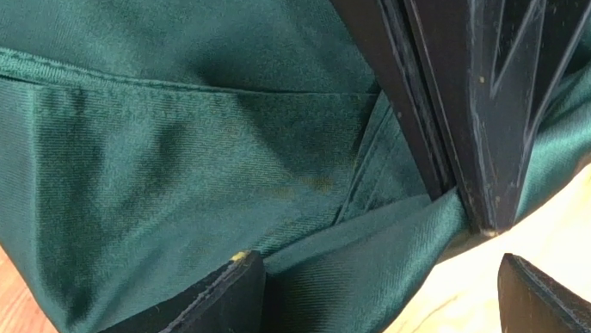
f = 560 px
(1) Quick one: depth of the spot at (582, 15), in cm? A rough figure will do. Just the number.
Solution: 13
(2) What is the Euclidean distance between the spot at (226, 164) and the spot at (556, 118), in cm? A rough figure will do. Just the number.
Solution: 11
(3) At what distance from the camera does the spot at (377, 310) appear, in cm? A rough figure will do. Just the number.
Solution: 13
(4) How far away does the spot at (556, 118) sit from the point where this was shot, in cm? A rough figure will do. Just the number.
Solution: 17
(5) How far away does the spot at (537, 260) sit from the point where this was shot, in cm? A rough figure will do. Just the number.
Solution: 20
(6) What's the depth of the spot at (341, 110) in this frame, in cm? A rough figure will do. Just the number.
Solution: 19
(7) I want to know how far the spot at (226, 164) is from the camera. [cm] A rough figure will do. Just the number.
Solution: 18
(8) How far is the spot at (582, 15) away from the spot at (377, 310), in cm? A rough figure will do. Just the number.
Solution: 9
